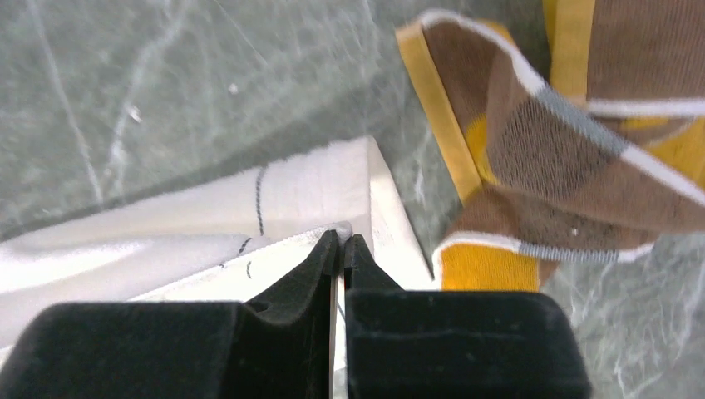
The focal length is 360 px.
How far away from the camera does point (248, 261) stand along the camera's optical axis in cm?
25.9

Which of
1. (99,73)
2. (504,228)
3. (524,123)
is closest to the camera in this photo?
(524,123)

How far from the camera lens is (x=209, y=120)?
244 millimetres

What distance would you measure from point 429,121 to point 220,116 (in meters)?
0.14

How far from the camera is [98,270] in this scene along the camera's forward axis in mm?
278

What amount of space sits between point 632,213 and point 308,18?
8.03 inches

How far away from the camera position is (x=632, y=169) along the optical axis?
15.6 cm

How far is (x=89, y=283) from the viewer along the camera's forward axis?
0.28m

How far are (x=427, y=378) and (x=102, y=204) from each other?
31.2 cm

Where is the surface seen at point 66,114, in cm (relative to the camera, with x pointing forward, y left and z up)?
(25.8, 21.2, 6.0)

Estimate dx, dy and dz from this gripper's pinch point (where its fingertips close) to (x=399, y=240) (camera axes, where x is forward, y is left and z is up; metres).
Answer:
(0.093, -0.033, -0.010)

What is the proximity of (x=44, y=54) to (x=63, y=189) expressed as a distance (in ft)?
0.32

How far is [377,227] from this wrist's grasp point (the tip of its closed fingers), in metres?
0.10

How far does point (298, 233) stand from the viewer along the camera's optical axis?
250mm

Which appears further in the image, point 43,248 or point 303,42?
point 43,248

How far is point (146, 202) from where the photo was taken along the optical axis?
0.865 feet

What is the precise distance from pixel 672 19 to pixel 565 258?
116mm

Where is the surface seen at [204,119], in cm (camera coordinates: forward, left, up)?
(24.4, 10.5, 5.3)

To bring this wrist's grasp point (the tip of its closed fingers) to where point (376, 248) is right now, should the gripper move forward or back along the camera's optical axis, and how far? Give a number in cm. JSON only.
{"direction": "forward", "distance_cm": 9.6}

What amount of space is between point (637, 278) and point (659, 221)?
83 mm

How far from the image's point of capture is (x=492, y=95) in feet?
0.59

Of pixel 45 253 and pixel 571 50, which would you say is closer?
pixel 571 50

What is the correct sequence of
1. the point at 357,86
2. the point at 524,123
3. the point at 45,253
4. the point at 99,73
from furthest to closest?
the point at 45,253 > the point at 99,73 > the point at 357,86 > the point at 524,123

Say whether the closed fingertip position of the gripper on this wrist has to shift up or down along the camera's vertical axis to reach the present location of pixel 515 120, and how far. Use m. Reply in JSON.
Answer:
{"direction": "up", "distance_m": 0.054}

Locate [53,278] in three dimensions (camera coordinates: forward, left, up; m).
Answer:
(0.284, 0.244, -0.064)

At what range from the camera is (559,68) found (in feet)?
0.55

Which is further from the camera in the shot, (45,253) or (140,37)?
(45,253)
